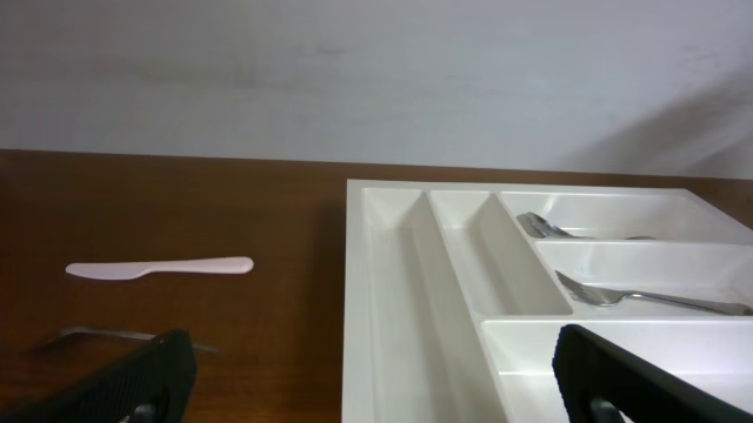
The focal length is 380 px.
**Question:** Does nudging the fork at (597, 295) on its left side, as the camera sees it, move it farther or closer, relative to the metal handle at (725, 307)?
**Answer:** closer

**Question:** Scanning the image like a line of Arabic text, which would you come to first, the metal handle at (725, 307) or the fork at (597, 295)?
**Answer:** the metal handle

